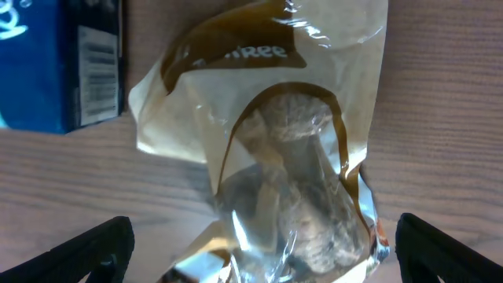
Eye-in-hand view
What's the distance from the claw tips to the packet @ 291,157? 37 mm
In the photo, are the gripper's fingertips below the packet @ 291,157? yes
